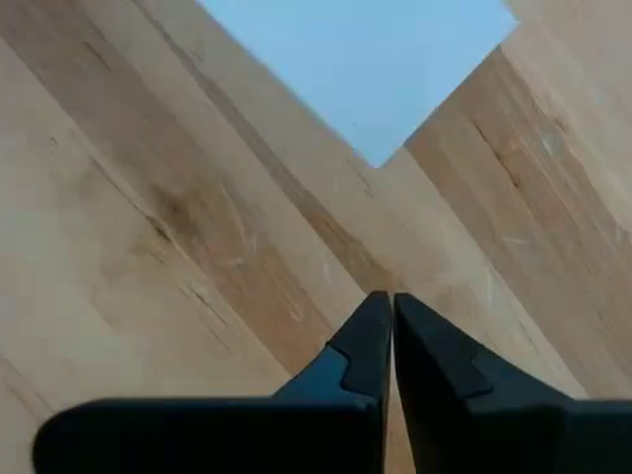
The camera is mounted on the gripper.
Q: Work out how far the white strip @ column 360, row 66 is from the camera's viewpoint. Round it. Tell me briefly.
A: I'd say 14 centimeters.
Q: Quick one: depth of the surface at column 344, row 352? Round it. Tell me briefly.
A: Approximately 7 centimeters.
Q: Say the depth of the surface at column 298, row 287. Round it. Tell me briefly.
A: The surface at column 298, row 287 sits about 16 centimeters away.
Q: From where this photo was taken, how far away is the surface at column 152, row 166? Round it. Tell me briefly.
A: About 16 centimeters from the camera.
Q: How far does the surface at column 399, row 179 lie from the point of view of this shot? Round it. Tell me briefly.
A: 15 centimeters, roughly.
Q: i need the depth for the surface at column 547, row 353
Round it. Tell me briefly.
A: I'd say 16 centimeters.
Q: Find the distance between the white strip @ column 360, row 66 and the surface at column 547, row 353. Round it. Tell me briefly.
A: ~13 centimeters
